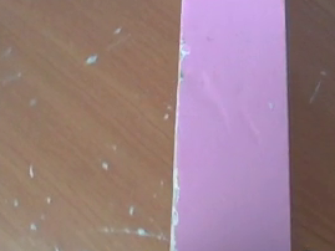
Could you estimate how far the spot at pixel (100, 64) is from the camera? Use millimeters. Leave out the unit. 484
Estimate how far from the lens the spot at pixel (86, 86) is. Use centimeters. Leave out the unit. 48.0
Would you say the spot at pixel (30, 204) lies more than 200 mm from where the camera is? yes
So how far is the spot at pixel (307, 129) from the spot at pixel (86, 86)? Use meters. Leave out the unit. 0.213
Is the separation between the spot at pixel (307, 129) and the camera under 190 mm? no
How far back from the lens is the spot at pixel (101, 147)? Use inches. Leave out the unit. 18.0
